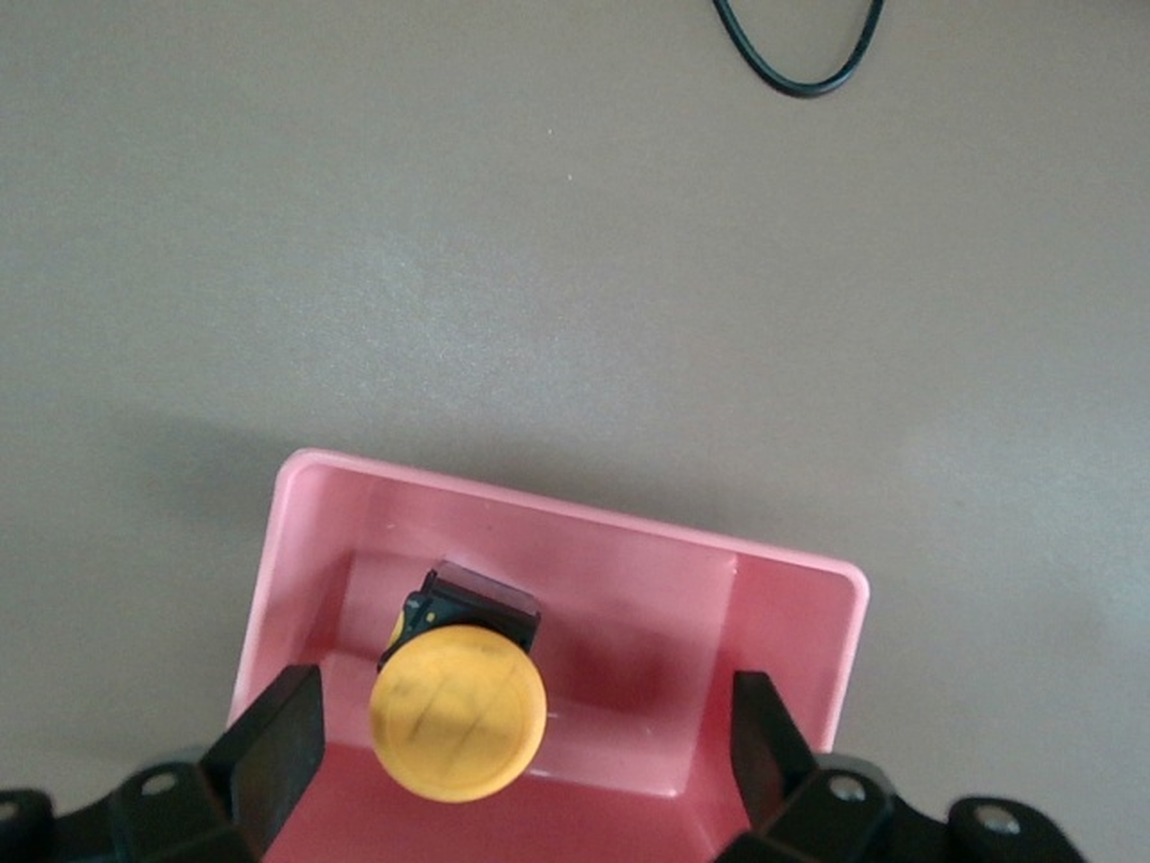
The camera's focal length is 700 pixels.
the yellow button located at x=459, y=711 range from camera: 14.8 centimeters
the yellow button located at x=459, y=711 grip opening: 3.7 centimeters
